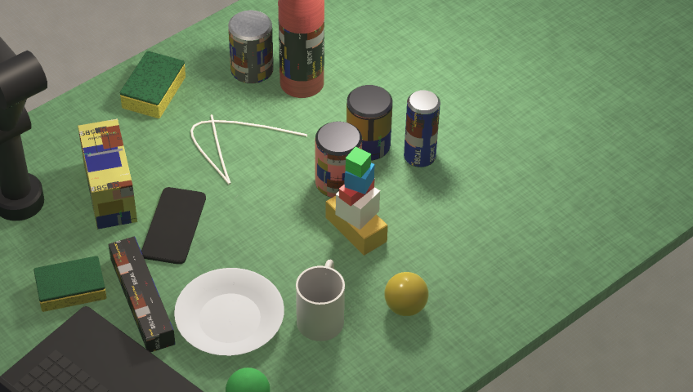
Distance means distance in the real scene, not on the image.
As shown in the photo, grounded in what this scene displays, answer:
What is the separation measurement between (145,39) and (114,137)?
4.830 feet

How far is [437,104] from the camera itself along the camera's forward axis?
254.3 cm

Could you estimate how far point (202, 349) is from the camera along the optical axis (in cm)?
236.0

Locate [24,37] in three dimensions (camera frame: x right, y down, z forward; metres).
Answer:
(-0.800, -0.392, 3.978)

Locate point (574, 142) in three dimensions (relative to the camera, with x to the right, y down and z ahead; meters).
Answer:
(0.381, -0.089, 2.675)

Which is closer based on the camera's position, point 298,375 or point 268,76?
point 298,375

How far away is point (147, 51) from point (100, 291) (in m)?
0.509

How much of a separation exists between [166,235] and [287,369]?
31.6cm

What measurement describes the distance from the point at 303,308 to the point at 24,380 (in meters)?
0.419

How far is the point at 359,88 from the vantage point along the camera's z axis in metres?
2.596

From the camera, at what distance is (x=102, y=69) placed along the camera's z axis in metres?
3.910

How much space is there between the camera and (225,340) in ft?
7.853

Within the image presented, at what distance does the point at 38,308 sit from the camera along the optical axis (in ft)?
7.982

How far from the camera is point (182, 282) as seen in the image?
8.099ft

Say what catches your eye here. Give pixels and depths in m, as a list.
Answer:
- sponge [153, 84]: 2.696 m
- can [334, 154]: 2.504 m

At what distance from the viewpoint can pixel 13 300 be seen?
2.442 m

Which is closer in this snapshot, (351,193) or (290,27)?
(351,193)
